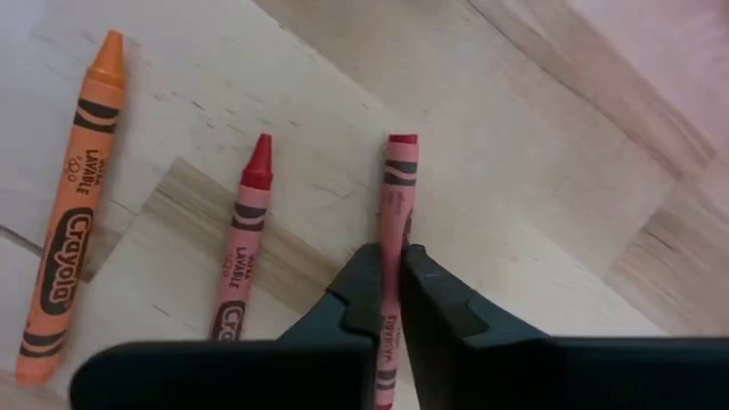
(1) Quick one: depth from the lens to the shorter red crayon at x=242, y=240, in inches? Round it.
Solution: about 4 in
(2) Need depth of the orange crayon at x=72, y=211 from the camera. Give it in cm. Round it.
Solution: about 8 cm
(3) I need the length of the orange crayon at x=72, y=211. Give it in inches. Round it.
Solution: about 3 in
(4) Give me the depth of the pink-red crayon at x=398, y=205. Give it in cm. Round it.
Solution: about 9 cm
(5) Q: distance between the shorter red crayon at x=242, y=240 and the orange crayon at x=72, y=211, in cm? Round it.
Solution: about 4 cm
